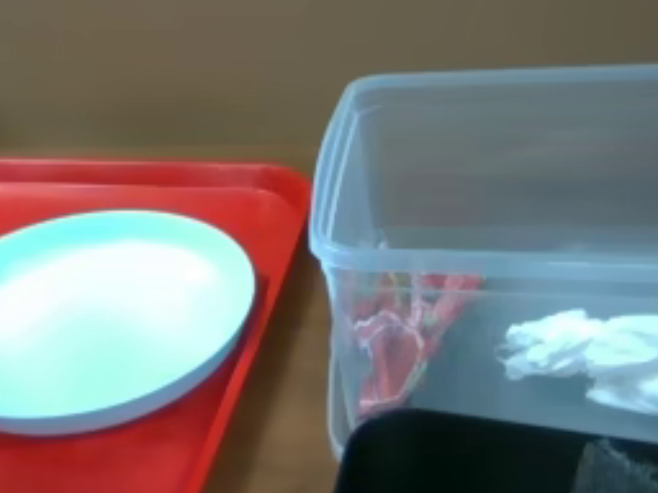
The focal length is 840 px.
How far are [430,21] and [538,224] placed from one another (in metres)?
0.167

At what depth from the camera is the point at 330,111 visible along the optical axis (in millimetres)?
604

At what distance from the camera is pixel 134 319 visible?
44.1cm

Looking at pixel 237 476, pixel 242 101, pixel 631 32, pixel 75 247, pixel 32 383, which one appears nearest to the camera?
pixel 237 476

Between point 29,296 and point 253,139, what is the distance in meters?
0.226

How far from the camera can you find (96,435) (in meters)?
0.369

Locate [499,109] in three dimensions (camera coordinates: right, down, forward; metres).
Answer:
(0.083, -0.070, 0.437)

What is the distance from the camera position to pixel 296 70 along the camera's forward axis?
1.941ft

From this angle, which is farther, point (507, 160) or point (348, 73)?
point (348, 73)

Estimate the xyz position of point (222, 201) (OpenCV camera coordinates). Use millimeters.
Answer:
(-71, -30, 549)

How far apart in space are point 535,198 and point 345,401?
177 mm

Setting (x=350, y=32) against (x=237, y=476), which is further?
(x=350, y=32)

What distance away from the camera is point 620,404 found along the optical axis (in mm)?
363

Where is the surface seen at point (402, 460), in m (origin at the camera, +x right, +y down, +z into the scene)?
(0.025, 0.078, 0.323)

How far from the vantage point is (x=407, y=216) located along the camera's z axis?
0.479 metres

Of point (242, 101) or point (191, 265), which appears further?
point (242, 101)

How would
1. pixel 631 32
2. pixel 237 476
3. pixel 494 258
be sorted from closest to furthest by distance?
1. pixel 494 258
2. pixel 237 476
3. pixel 631 32

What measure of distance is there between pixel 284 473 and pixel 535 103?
21.9 cm

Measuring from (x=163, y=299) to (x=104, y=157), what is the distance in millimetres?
219

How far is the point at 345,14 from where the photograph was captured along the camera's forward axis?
0.567m

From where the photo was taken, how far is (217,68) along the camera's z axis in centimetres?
59.7

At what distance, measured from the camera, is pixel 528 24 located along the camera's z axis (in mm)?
558

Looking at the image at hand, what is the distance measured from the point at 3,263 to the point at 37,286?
0.096 ft
